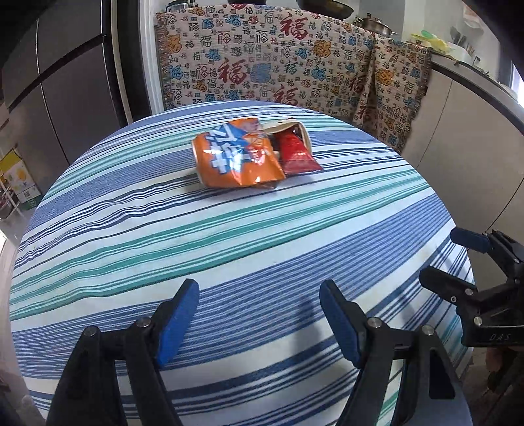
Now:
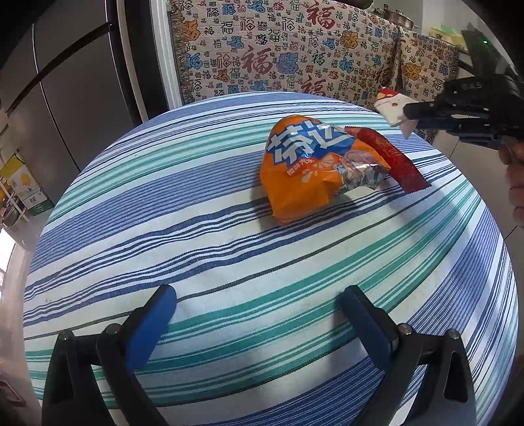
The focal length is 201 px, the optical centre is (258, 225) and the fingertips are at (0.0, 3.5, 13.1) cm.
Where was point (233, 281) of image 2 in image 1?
[139, 225]
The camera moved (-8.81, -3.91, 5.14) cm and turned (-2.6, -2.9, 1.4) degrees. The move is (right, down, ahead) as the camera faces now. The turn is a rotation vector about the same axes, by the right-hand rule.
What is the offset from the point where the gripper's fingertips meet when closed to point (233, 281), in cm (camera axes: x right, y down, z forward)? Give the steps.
In image 1: (139, 225)
Lens distortion: too large to triangulate
Estimated depth: about 11.9 cm
Right of the camera = (x - centre x) * depth / focal length = (233 - 258) * 11.9 / 201 = -1.5 cm
Down from the camera = (y - centre y) * depth / focal length = (281 - 225) * 11.9 / 201 = 3.3 cm
From the fingertips = (right, down, depth) - fingertips = (-1.5, 3.3, 11.9) - (0.0, 3.5, 13.1) = (-1.5, -0.2, -1.2) cm
Would closing now pinch that exact spot? yes
